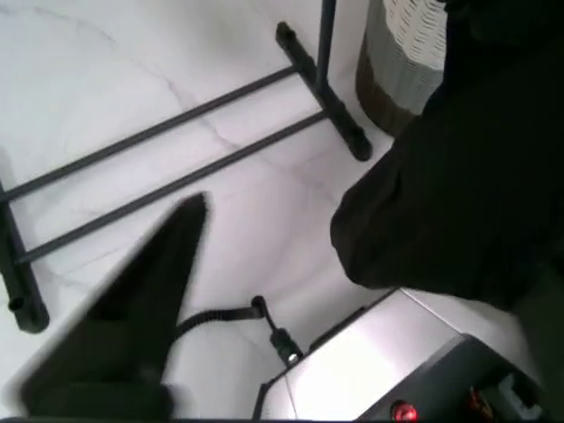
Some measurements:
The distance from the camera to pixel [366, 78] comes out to 30 inches.
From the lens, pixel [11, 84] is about 36 inches away.
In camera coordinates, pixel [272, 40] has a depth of 37 inches.
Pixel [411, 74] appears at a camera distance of 23 inches.
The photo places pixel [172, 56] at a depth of 37 inches.
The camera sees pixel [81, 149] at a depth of 33 inches.
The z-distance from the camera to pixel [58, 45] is 37 inches.
